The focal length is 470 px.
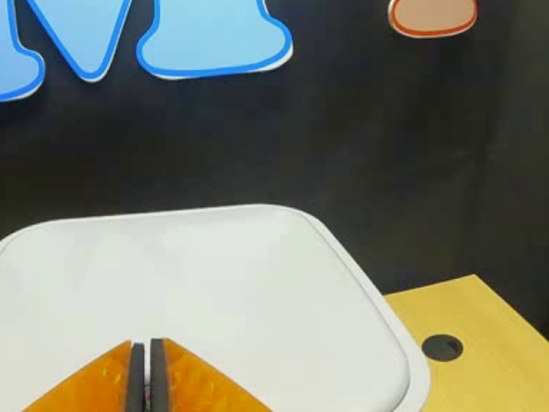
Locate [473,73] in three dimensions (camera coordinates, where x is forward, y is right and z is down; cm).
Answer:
(52.0, 26.3, -17.4)

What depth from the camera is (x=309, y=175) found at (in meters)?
0.51

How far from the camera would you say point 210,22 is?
0.38m

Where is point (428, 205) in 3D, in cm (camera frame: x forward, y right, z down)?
(59.0, 20.7, 0.4)

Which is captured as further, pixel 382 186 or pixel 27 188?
pixel 382 186

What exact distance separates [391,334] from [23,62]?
38.6 centimetres

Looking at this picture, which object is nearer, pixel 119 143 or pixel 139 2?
pixel 139 2

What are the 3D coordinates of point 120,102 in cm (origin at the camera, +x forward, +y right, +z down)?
(40.5, -14.3, -11.1)

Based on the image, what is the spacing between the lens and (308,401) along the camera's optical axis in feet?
0.52

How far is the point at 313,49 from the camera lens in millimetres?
446

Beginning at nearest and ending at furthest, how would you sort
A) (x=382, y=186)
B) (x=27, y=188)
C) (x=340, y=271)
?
(x=340, y=271) → (x=27, y=188) → (x=382, y=186)

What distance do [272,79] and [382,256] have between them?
0.31m

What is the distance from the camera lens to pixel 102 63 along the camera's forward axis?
36.9 cm

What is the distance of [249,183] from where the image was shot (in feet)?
1.61

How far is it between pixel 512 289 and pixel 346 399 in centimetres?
62.8

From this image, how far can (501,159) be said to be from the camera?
591 millimetres

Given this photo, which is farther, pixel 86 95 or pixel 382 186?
pixel 382 186

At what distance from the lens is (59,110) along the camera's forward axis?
1.291 ft

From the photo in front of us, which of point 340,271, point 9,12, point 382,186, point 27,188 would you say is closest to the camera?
point 340,271

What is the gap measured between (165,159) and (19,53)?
187 mm

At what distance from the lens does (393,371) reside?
171 mm

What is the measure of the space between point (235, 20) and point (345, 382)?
0.35 meters

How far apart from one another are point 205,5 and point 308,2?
113 millimetres
